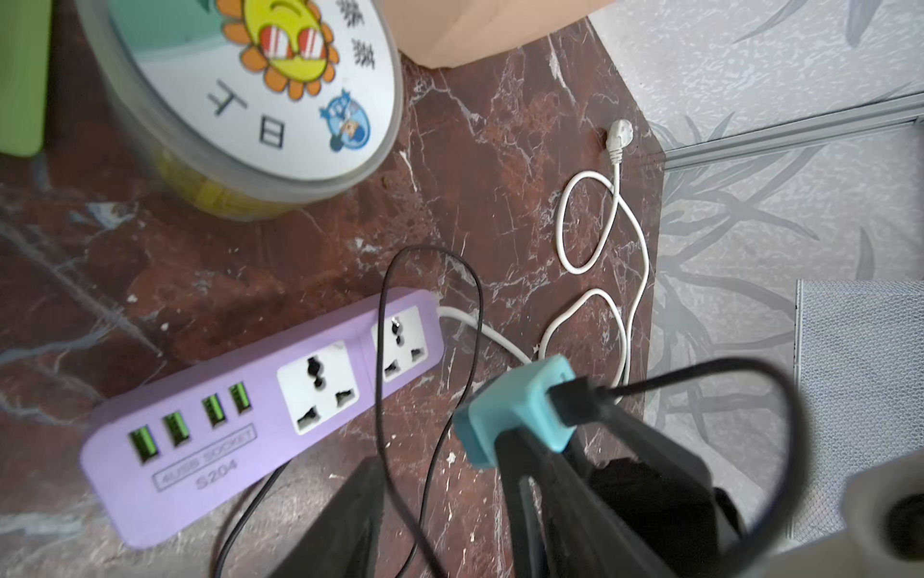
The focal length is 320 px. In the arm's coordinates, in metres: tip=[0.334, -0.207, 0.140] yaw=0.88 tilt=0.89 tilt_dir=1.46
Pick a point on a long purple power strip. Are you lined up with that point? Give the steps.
Long purple power strip: pixel (258, 402)
Spot straight below the gripper: (321, 391)
Gap right in the image ~ -0.028 m
Gap up in the image ~ 0.002 m
Image right, in the arm's axes = (cos(yaw), sin(yaw)) = (cos(0.88), sin(0.88)) = (0.637, 0.771)
Image up, in the arm's axes = (-sin(yaw), cos(yaw)) = (-0.771, 0.637)
Move = gap right * image right + gap up * image up = -0.028 * (0.637, 0.771) + 0.002 * (-0.771, 0.637) = (-0.019, -0.020) m
Goal = tip + move = (0.334, -0.207) + (-0.019, -0.020) = (0.315, -0.227) m
Distance to move = sqrt((-0.019)**2 + (-0.020)**2) = 0.028 m
Lined up (within 0.02 m)? 0.028 >= 0.02, so no
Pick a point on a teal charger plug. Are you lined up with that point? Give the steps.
Teal charger plug: pixel (511, 404)
Spot straight below the gripper: (321, 391)
Gap right in the image ~ 0.033 m
Gap up in the image ~ 0.009 m (measured parallel to the ground, though from here the point appears below the landing spot)
Image right, in the arm's axes = (cos(yaw), sin(yaw)) = (cos(0.88), sin(0.88)) = (0.637, 0.771)
Image up, in the arm's axes = (-sin(yaw), cos(yaw)) = (-0.771, 0.637)
Move = gap right * image right + gap up * image up = 0.033 * (0.637, 0.771) + 0.009 * (-0.771, 0.637) = (0.014, 0.031) m
Goal = tip + move = (0.334, -0.207) + (0.014, 0.031) = (0.348, -0.176) m
Distance to move = sqrt(0.014**2 + 0.031**2) = 0.034 m
Lined up (within 0.02 m)? 0.034 >= 0.02, so no
